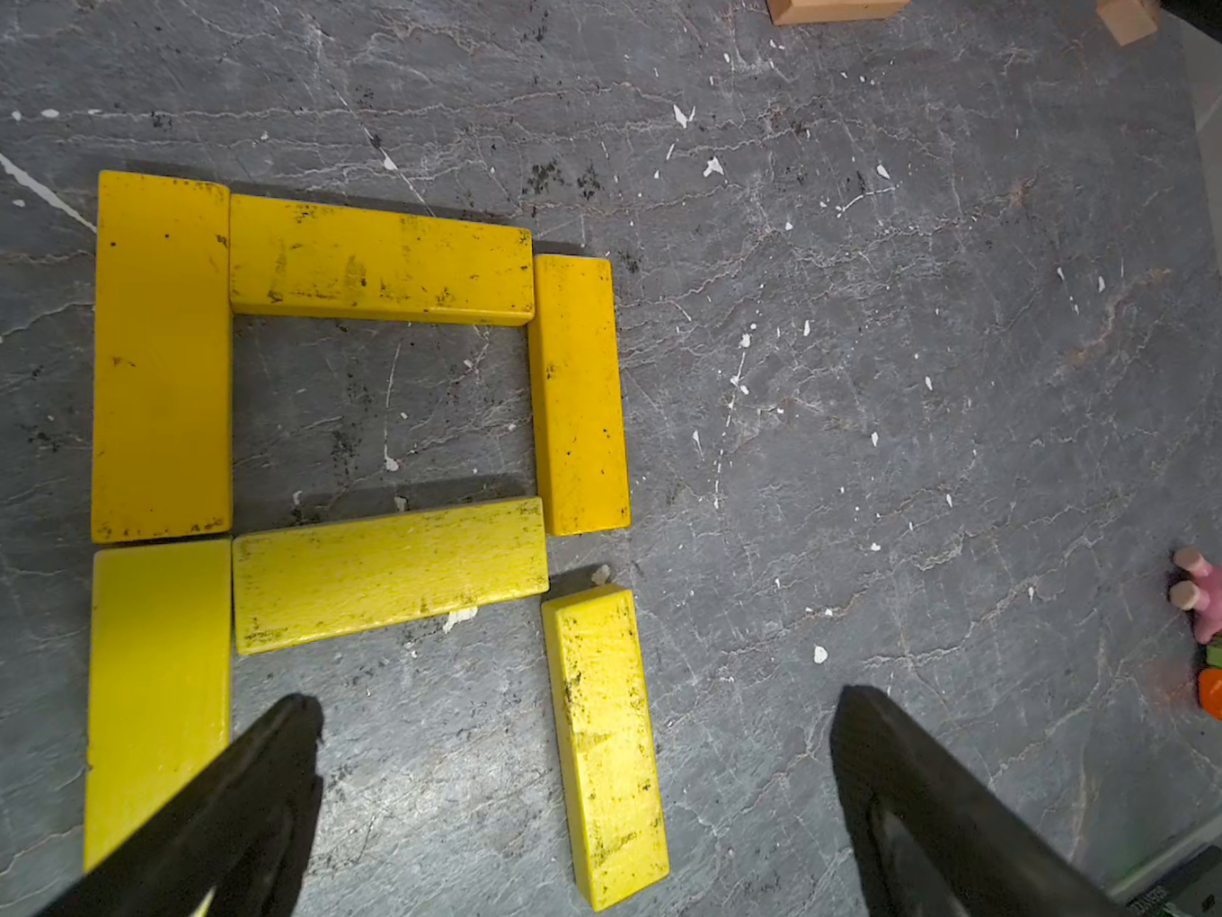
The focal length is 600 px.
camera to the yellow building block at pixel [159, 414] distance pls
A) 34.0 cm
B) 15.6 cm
B
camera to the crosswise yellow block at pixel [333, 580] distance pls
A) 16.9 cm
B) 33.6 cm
A
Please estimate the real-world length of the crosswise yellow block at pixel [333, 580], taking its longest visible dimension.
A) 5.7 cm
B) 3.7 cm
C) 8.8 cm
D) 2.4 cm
C
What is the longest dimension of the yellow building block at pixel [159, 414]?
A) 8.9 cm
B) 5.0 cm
A
